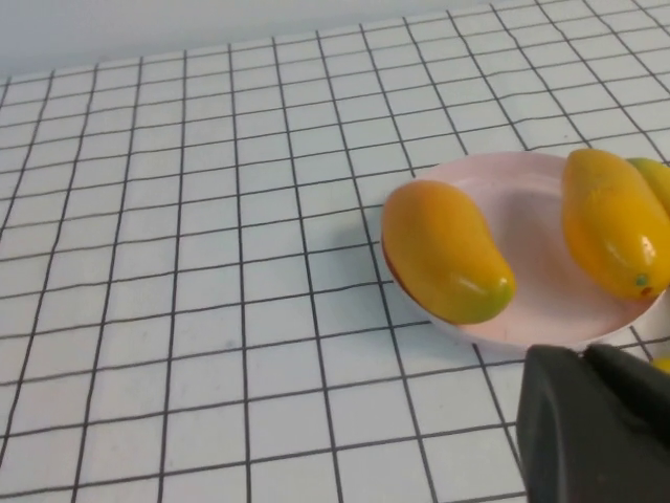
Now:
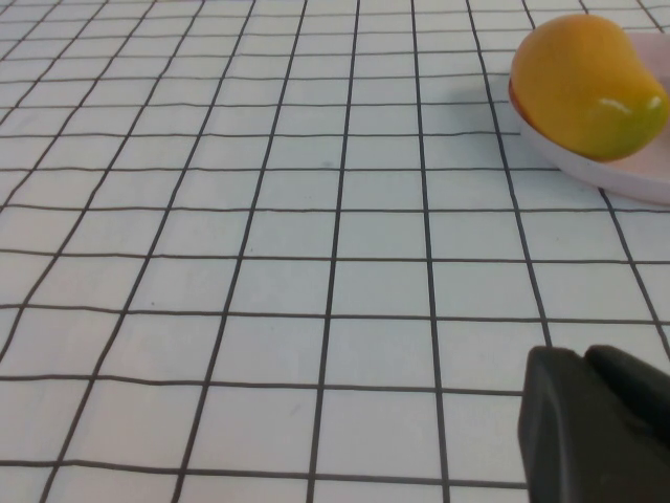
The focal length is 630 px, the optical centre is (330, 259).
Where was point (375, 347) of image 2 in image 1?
out of view
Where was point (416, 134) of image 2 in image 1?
[307, 293]
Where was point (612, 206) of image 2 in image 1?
[484, 361]
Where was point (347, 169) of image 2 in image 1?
[248, 347]
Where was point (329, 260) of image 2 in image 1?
[244, 464]
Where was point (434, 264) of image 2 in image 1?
[339, 453]
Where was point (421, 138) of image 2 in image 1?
[312, 298]
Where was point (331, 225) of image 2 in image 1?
[241, 420]
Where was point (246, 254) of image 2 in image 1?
[167, 469]
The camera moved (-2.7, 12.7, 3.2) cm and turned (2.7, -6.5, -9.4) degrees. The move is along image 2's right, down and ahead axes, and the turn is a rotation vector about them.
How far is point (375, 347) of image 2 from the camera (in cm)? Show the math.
Same point in image 1: out of view, so can't triangulate
Depth by eye ≈ 28.1 cm
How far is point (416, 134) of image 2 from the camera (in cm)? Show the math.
Same point in image 1: (307, 293)
Lens distortion: small
Corrected for the turn = (307, 293) rotated by (-2.7, 6.5, 9.4) degrees = (371, 324)
Parallax in y = 324 − 134 = 190 px
Pixels from centre = 324 − 259 = 65 px
Depth = (focal length × move down − pixels from centre × move ahead) ÷ parallax = (630 × 12.7 − 65 × 3.2) ÷ 190 = (8001 − 208) ÷ 190 = 7793 ÷ 190 = 41.0 cm
